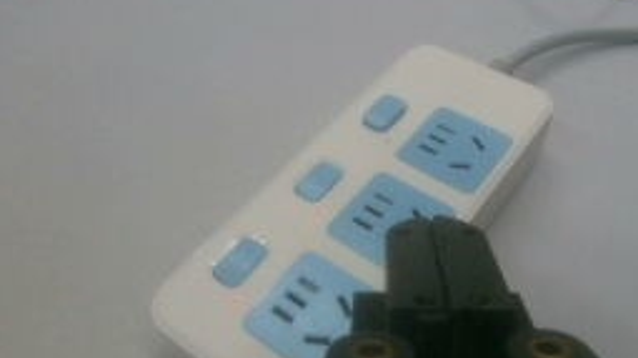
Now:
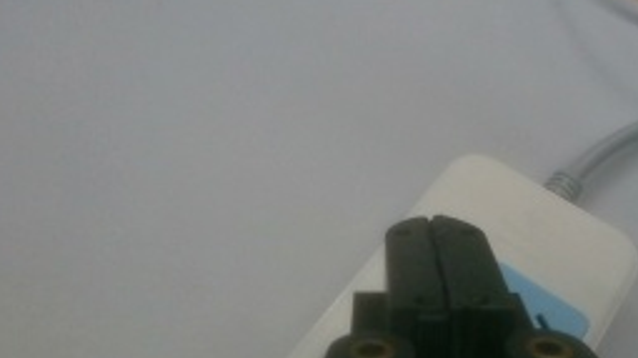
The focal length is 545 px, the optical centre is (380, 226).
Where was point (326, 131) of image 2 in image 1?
[313, 55]
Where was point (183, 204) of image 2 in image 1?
[200, 106]
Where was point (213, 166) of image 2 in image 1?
[223, 81]
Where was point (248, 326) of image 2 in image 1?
[252, 183]
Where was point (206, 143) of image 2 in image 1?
[217, 67]
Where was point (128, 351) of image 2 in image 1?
[157, 202]
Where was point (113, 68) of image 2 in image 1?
[142, 21]
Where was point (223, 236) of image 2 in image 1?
[232, 126]
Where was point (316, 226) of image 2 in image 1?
[306, 117]
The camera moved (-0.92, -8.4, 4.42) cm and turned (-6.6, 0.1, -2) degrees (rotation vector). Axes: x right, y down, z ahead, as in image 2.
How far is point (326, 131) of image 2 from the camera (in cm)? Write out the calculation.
Match in image 1: (313, 55)
Lens distortion: small
Corrected for the turn = (313, 55) rotated by (6.6, -0.1, 2) degrees = (316, -19)
Disparity in y = -19 - 131 = -150 px
Pixels from centre = -19 - 226 = -245 px
Depth = (focal length × move down - pixels from centre × move ahead) / disparity = (545 × (-8.4) - (-245) × 4.42) / (-150) = (-4578 - (-1082.9)) / (-150) = -3495.1 / (-150) = 23.3 cm
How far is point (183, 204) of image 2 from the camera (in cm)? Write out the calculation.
Match in image 1: (200, 106)
Lens distortion: small
Corrected for the turn = (200, 106) rotated by (6.6, -0.1, 2) degrees = (198, 32)
Disparity in y = 32 - 204 = -172 px
Pixels from centre = 32 - 226 = -194 px
Depth = (focal length × move down - pixels from centre × move ahead) / disparity = (545 × (-8.4) - (-194) × 4.42) / (-172) = (-4578 - (-857.48)) / (-172) = -3720.52 / (-172) = 21.6 cm
